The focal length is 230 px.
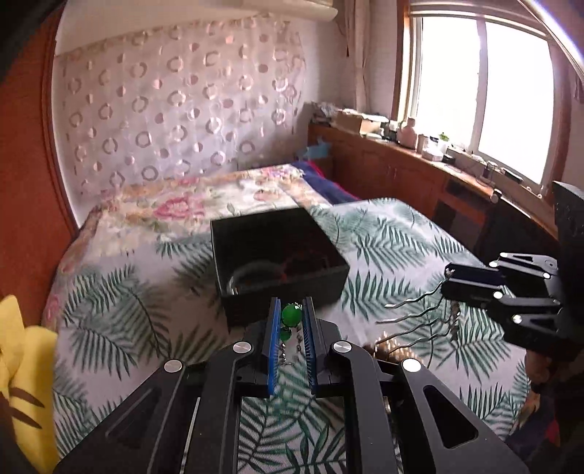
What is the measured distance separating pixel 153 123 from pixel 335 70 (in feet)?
6.06

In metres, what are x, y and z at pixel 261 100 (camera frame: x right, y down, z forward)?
(-0.270, -1.337, 1.705)

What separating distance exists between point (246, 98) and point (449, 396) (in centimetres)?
215.7

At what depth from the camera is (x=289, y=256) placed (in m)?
0.28

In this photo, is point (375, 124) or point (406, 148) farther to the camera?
point (375, 124)

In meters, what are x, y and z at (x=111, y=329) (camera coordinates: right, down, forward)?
(-0.212, 0.096, 0.188)

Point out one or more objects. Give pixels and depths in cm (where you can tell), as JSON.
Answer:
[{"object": "bangle", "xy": [252, 272]}, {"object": "green bead earring", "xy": [291, 315], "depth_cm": 12.5}]

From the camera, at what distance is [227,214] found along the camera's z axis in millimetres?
944

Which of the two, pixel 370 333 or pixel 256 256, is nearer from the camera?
pixel 370 333

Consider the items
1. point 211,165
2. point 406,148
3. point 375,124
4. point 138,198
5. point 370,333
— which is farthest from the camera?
point 211,165

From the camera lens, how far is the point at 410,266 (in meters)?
0.30

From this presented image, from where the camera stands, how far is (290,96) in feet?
5.83

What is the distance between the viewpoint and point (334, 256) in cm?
24.2

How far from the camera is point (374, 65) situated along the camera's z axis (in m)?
1.48

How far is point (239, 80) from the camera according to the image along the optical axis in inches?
59.39

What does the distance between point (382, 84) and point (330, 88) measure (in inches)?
22.85

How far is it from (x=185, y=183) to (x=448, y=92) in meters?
2.07

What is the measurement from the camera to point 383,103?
5.316 ft
